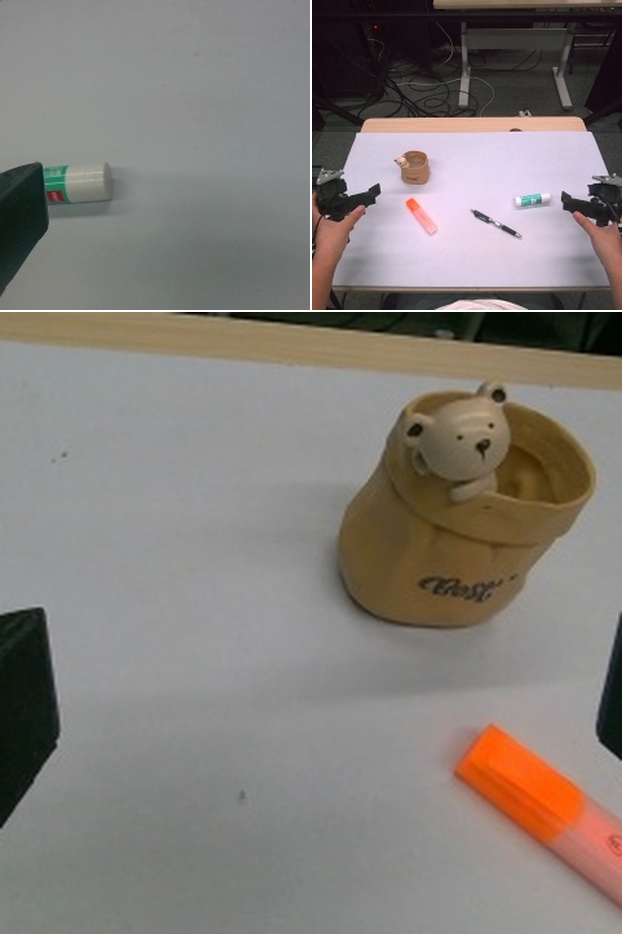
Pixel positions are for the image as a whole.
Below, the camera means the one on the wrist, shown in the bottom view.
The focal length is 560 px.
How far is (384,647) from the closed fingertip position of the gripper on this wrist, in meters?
0.134

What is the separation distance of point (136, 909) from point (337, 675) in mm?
112

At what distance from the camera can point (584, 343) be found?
5.766 feet

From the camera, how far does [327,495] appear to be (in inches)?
11.78

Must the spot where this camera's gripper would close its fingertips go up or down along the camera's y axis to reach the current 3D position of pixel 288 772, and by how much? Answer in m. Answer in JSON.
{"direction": "down", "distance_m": 0.046}

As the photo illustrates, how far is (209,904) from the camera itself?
0.171 meters

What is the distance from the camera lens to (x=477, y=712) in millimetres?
234

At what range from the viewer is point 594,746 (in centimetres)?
23.6

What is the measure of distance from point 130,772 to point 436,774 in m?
0.112

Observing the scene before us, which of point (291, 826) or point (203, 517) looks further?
point (203, 517)

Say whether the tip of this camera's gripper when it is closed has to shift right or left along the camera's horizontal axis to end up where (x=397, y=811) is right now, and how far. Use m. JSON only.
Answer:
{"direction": "right", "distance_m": 0.026}

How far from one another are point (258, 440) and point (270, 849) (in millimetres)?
221

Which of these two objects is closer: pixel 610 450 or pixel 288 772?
pixel 288 772

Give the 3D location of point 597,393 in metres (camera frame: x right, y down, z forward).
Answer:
(0.217, -0.174, 0.432)

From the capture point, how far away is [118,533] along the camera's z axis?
0.831 ft

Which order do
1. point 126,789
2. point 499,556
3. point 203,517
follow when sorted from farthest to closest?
point 203,517
point 499,556
point 126,789

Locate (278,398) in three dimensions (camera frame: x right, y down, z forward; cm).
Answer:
(-2.0, -13.8, 34.5)

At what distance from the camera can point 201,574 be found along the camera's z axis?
249 millimetres

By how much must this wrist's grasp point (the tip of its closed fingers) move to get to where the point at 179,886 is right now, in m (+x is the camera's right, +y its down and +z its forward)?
(-0.046, 0.074, 0.059)

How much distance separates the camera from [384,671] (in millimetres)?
237

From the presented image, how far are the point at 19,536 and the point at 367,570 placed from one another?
15.2cm

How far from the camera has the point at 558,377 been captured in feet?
1.577

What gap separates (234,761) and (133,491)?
0.481ft

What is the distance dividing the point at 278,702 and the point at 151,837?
6.7cm

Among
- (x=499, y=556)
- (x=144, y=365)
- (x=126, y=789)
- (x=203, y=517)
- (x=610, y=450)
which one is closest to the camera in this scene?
(x=126, y=789)

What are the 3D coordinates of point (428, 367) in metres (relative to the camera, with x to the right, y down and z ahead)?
(0.093, -0.202, 0.448)

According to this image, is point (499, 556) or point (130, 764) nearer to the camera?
point (130, 764)
